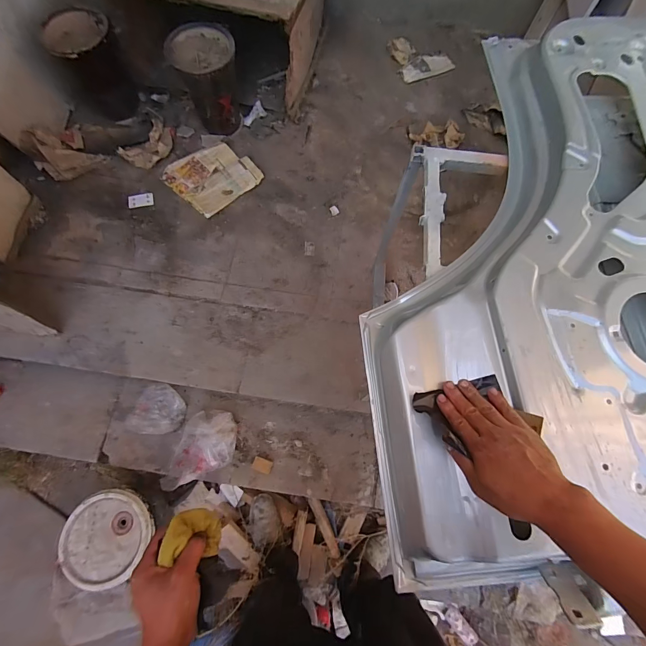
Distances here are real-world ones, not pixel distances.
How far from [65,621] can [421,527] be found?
4.177 feet

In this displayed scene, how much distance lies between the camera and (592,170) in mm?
623

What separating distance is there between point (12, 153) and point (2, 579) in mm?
1600

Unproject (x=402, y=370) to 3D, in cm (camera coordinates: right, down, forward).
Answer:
(12.6, 7.5, 53.7)

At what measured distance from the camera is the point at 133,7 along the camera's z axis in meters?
1.38

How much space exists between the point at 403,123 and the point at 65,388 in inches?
70.93

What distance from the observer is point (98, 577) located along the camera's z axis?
1058mm

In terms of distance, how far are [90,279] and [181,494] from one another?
2.837ft

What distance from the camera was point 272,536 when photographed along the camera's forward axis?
1194mm

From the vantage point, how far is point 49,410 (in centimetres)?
125.6

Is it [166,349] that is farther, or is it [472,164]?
[166,349]

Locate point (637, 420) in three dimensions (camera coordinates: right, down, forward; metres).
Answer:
(0.446, 0.138, 0.482)

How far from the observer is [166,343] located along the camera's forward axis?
121.5 centimetres

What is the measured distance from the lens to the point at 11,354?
1.23m

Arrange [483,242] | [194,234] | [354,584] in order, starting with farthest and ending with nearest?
[194,234] > [354,584] > [483,242]

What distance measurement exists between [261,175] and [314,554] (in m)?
1.48

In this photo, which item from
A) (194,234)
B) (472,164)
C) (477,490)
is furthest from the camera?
(194,234)

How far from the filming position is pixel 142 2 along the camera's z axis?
139.6 cm

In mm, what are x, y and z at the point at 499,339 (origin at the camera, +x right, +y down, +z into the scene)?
(271, 26, 522)

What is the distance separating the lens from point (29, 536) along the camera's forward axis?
1.24m

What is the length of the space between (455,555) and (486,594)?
1.11m

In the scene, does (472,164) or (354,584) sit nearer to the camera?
(472,164)
